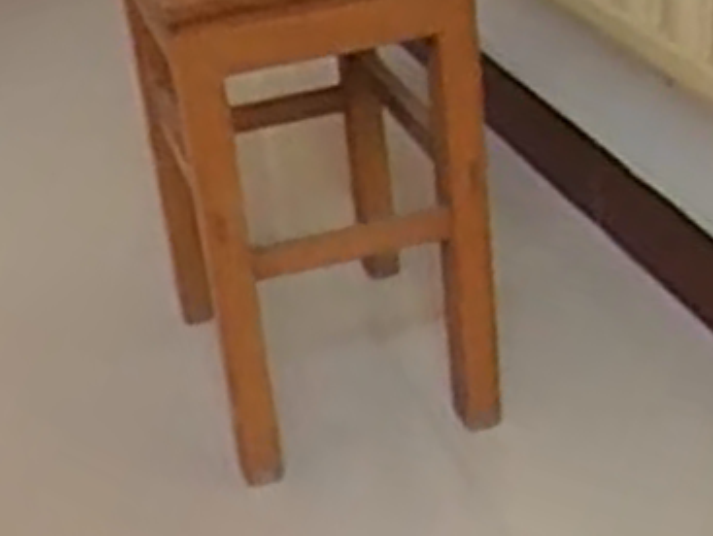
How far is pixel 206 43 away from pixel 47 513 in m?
0.877

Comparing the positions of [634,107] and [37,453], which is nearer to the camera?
[634,107]

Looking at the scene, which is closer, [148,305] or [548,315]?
[548,315]

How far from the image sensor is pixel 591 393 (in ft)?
4.485

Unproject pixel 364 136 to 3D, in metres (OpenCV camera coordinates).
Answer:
(0.007, -0.120, 1.303)

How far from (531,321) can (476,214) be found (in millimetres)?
286

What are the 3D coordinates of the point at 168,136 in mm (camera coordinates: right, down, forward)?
(-167, -116, 1261)

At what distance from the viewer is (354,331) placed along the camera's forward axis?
1.395m

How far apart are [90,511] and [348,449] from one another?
0.392 meters

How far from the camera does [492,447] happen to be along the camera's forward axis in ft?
4.582

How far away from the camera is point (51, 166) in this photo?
194.6 centimetres

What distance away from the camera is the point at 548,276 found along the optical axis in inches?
54.87

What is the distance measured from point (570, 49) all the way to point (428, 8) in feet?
1.197

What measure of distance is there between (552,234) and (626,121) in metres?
0.135

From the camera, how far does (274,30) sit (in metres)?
1.004

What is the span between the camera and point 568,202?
143.5cm

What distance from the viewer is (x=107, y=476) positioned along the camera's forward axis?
168.3 cm

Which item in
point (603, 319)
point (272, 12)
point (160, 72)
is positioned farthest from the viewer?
point (603, 319)

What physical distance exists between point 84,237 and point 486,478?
26.61 inches

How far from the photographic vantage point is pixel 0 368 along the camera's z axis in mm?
1797

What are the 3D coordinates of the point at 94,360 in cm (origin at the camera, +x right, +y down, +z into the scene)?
(-31.2, 11.0, 170.7)

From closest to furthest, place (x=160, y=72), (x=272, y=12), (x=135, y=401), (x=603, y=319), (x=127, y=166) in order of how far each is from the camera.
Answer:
(x=272, y=12) < (x=160, y=72) < (x=603, y=319) < (x=135, y=401) < (x=127, y=166)

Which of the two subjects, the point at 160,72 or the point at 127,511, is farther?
the point at 127,511
